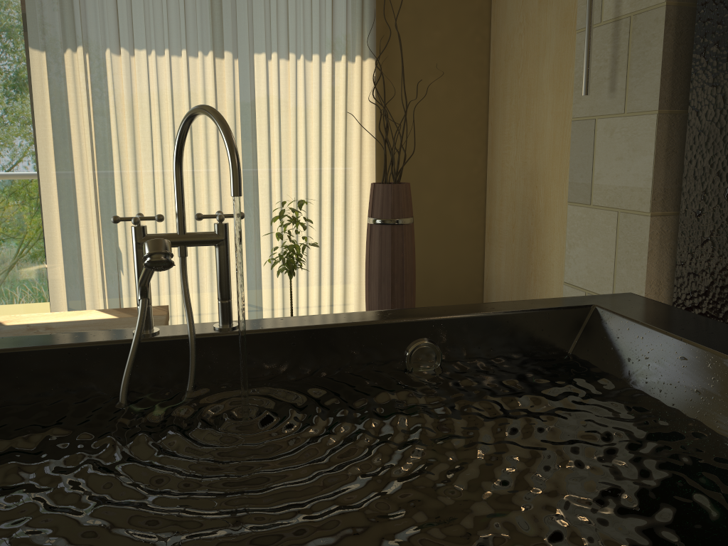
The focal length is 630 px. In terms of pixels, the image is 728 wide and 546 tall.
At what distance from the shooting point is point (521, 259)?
135 inches

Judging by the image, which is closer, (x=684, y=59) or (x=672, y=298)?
(x=684, y=59)

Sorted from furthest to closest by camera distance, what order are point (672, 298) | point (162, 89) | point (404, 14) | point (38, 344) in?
point (404, 14) > point (162, 89) > point (672, 298) > point (38, 344)

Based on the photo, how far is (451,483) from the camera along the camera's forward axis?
93 centimetres

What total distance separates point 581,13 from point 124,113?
220cm

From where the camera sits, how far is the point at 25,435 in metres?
1.09

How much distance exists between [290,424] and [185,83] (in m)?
2.57

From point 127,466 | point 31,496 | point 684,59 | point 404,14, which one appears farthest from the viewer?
point 404,14

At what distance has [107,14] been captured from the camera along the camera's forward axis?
3104mm

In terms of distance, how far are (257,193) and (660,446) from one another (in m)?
2.69

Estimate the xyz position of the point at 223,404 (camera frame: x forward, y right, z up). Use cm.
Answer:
(123, -27, -28)

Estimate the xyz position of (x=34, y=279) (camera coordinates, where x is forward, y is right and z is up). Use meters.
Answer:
(3.42, -1.79, -0.09)

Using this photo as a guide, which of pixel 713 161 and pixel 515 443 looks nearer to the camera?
pixel 515 443

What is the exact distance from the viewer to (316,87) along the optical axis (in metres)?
3.43

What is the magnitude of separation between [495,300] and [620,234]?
1699mm

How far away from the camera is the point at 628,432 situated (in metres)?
1.10

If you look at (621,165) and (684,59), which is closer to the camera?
(684,59)

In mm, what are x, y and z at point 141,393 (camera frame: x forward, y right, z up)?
(1293, -456, -267)

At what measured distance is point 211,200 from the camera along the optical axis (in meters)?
3.38

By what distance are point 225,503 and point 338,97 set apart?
9.34 feet

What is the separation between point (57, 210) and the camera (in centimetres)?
320

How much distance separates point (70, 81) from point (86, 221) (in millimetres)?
696

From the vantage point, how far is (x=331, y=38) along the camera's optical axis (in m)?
3.40
